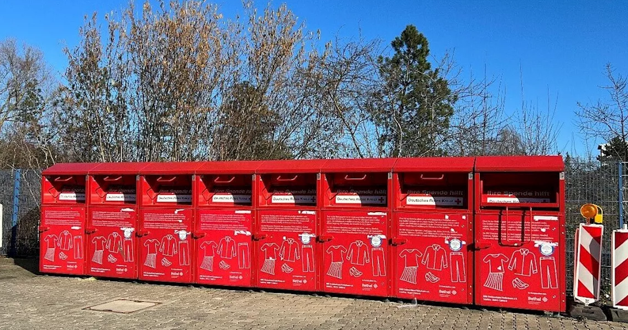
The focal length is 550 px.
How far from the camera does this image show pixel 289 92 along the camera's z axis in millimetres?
14234

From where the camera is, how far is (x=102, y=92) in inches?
530

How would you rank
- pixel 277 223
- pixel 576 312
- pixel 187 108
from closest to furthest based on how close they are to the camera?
pixel 576 312 → pixel 277 223 → pixel 187 108

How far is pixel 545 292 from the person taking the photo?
7038mm

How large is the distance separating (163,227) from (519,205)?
18.0 ft

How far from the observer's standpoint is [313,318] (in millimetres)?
6797

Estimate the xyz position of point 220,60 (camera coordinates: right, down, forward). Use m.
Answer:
(-2.27, -2.54, 13.50)

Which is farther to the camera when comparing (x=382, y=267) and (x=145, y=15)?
(x=145, y=15)

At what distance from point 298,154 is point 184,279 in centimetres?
630

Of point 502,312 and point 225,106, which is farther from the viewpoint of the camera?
point 225,106

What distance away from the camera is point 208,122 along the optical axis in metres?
13.6

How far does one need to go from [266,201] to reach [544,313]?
427 centimetres

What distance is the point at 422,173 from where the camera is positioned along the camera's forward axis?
773 cm

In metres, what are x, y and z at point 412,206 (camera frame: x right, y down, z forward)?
(1.42, 0.59, 7.96)

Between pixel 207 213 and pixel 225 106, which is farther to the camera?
pixel 225 106

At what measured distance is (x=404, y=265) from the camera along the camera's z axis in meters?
7.71

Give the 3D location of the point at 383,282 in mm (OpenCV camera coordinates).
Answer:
(977, 1655, 7790)

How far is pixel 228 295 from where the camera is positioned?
8.30m

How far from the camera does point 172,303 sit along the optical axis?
7.70 m

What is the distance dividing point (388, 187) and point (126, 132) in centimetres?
831

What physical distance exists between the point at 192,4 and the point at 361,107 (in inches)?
189

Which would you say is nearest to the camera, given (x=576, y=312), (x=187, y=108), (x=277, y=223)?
(x=576, y=312)

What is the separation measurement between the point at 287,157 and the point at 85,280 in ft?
21.0
